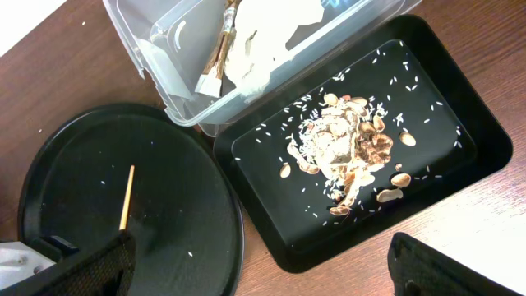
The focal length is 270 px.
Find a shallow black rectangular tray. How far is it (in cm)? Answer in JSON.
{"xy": [307, 235], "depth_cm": 33.4}
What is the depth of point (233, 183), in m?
0.333
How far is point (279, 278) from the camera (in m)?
0.343
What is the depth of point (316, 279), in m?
0.333
